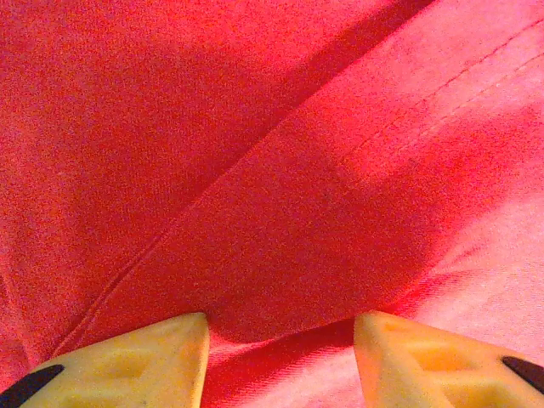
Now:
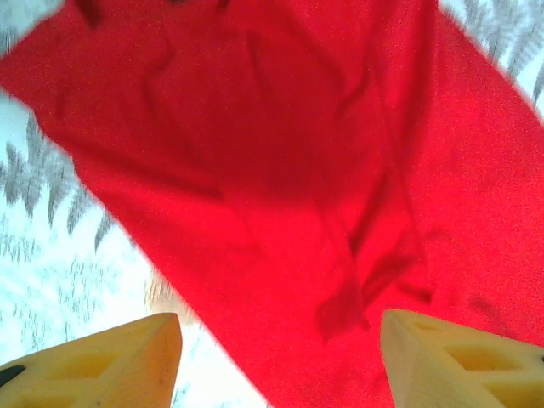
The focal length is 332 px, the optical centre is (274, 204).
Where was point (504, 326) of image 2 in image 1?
out of view
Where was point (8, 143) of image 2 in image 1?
out of view
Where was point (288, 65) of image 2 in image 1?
out of view
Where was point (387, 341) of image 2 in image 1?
on the gripper
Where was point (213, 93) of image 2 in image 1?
out of view
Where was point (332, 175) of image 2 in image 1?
out of view
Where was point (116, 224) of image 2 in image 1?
out of view
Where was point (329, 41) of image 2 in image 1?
out of view
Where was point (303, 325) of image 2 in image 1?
out of view
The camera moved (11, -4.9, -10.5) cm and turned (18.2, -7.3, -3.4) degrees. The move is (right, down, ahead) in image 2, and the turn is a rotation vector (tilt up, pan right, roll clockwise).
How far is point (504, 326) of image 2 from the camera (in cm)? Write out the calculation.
Same point in image 1: out of view, so can't triangulate
Depth by eye ≈ 19.5 cm
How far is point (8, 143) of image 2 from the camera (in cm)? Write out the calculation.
Same point in image 1: out of view, so can't triangulate
Depth by eye ≈ 19.8 cm
